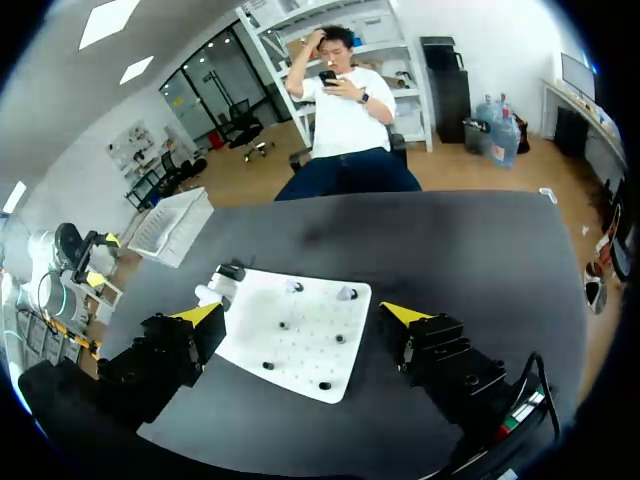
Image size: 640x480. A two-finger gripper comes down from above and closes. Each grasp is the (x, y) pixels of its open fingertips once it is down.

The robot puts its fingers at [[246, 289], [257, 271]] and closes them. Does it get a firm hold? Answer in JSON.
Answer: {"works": false, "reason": "misses"}

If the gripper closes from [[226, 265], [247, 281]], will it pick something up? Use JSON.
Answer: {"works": true}

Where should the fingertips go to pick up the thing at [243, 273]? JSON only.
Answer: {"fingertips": [[229, 283], [240, 264]]}

